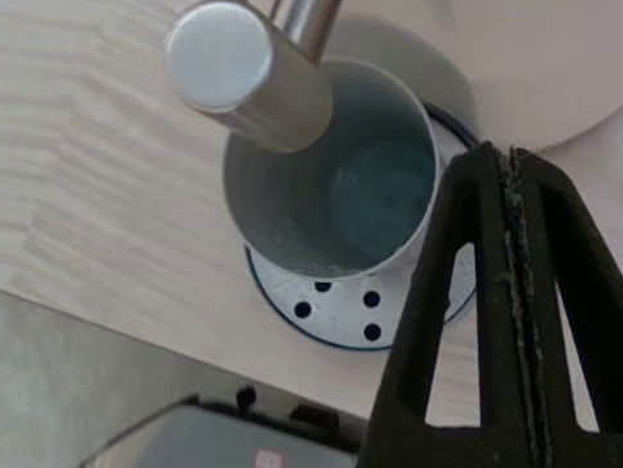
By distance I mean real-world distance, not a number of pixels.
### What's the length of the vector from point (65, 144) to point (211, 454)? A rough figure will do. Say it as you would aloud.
Fifty-seven centimetres.

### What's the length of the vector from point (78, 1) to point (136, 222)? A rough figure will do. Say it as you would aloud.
Thirteen centimetres.

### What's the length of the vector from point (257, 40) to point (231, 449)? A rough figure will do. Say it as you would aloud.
Eighty-four centimetres.

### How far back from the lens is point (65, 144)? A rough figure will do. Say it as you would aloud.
Forty-eight centimetres.

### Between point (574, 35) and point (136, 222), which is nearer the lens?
Point (574, 35).

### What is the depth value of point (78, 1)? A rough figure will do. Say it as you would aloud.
Forty-nine centimetres.

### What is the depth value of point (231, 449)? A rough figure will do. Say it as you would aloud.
Ninety-six centimetres.

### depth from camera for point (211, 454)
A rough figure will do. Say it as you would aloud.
Ninety-seven centimetres.

